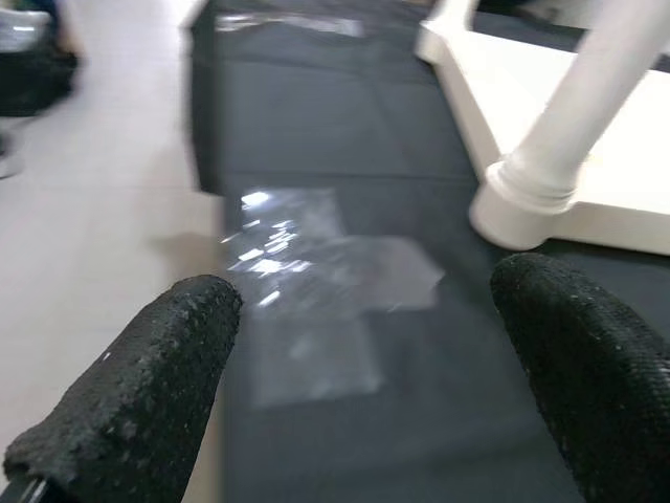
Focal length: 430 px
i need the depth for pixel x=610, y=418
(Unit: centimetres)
6.3 centimeters.
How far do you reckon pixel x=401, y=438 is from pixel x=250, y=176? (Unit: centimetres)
22.4 centimeters.
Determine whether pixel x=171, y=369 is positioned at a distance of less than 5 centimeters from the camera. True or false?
False.
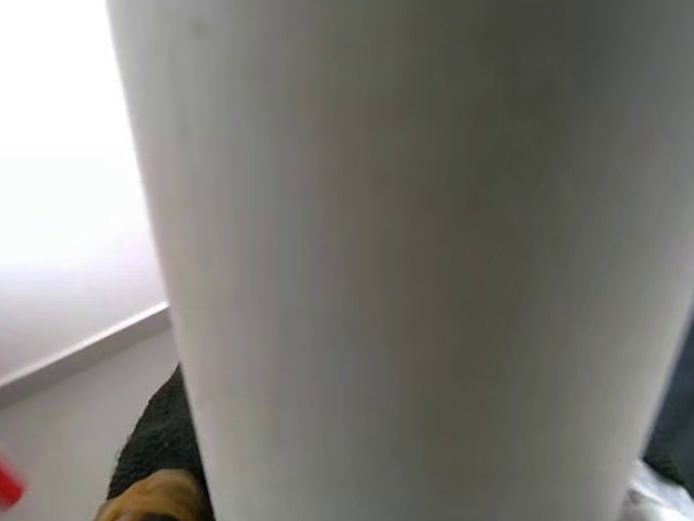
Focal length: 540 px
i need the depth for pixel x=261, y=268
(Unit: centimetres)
5.5 centimeters.
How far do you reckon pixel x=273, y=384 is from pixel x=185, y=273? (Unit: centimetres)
1.6 centimeters.
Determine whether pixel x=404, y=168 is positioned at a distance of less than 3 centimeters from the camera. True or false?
False.
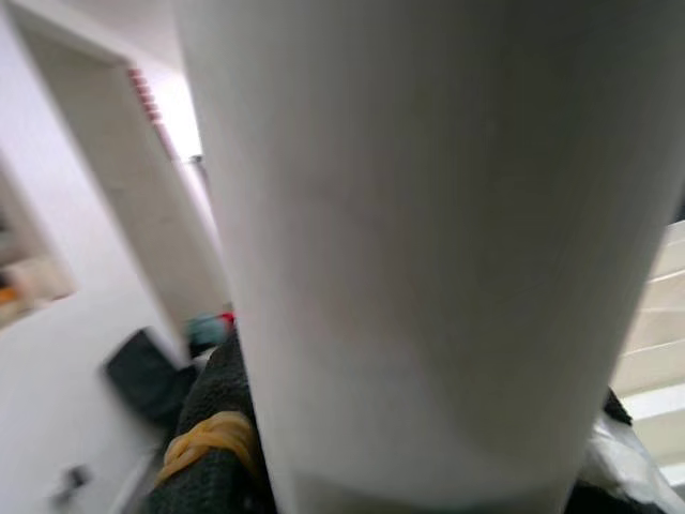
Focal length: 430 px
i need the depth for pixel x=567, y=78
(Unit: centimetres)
4.5 centimeters.
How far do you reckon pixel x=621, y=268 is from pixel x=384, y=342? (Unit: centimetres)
3.1 centimeters.
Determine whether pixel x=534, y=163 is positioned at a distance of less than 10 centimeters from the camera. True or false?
True.
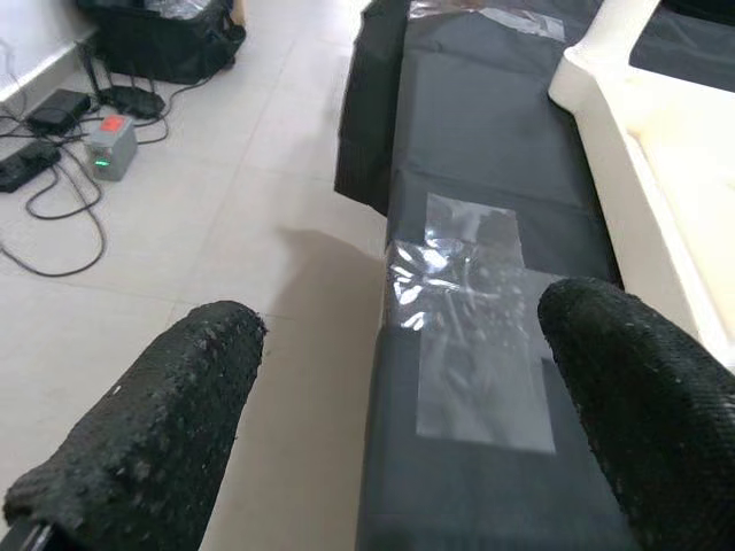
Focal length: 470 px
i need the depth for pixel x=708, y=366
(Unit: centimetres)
6.6 centimeters.
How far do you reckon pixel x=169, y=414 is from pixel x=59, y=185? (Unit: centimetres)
138.5 centimeters.
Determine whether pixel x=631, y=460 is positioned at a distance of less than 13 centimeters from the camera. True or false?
True.
